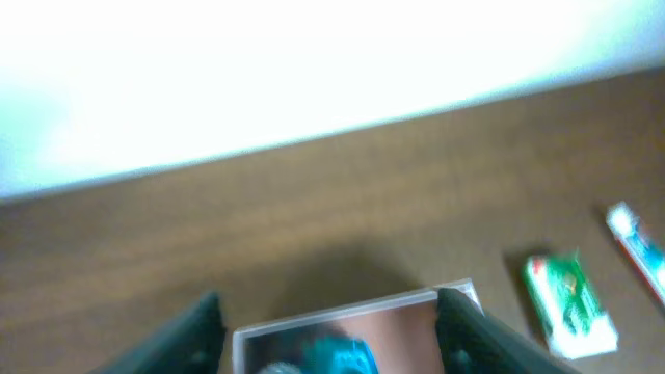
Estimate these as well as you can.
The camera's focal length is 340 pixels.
From the jaws, how far left or right is the toothpaste tube near 642,250?
Answer:
right: 0.334 meters
